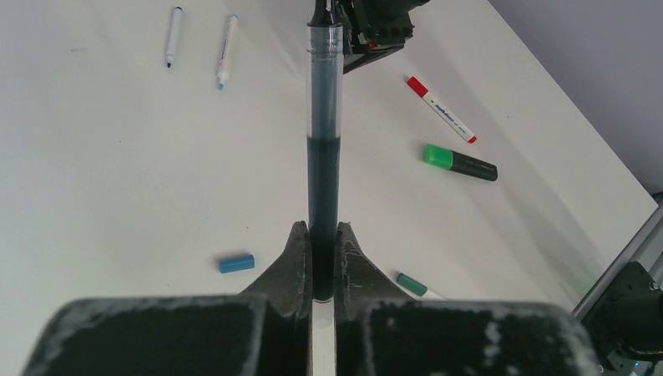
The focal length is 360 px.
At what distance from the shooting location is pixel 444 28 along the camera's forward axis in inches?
22.68

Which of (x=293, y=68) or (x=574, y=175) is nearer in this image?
(x=293, y=68)

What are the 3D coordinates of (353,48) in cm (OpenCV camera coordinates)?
(2.2, -13.6, 34.8)

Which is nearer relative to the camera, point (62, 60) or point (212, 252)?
point (212, 252)

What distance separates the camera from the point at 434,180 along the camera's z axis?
444 mm

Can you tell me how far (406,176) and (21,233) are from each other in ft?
1.226

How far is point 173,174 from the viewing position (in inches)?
13.52

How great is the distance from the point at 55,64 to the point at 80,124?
72 millimetres

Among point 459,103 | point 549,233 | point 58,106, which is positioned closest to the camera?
point 58,106

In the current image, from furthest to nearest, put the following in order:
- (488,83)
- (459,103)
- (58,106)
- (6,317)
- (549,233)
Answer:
(488,83), (459,103), (549,233), (58,106), (6,317)

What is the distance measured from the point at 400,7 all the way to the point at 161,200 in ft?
0.924

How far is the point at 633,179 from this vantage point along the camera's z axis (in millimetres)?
582

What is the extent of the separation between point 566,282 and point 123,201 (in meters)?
0.511

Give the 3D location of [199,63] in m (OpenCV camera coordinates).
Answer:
(-0.148, -0.140, 0.401)

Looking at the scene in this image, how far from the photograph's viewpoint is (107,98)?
0.352 m

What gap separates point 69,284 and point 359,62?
1.121ft

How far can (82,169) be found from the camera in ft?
1.047

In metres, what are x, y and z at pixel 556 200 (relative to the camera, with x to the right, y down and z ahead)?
(0.316, 0.018, 0.502)

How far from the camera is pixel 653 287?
1.562 ft

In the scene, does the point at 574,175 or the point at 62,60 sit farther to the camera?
the point at 574,175

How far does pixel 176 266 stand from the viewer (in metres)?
0.313

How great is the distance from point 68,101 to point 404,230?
14.27 inches

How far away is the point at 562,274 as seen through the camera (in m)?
0.452
